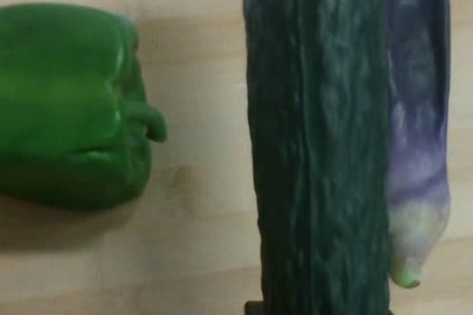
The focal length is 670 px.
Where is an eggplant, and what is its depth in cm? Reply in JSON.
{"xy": [419, 118], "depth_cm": 25.2}
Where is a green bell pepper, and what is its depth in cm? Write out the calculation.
Pixel: (31, 103)
Edge pixels: (21, 199), (64, 4)
Span in the image = sqrt((64 - 21)**2 + (199 - 4)**2) = 200 px
Physical span ~ 7.1 cm
Depth = focal length * physical span / span in the image = 670 * 7.1 / 200 = 23.8 cm
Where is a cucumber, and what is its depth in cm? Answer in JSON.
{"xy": [318, 173], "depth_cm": 13.5}
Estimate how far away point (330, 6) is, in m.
0.130
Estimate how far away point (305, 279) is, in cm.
14.0
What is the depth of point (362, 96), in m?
0.134
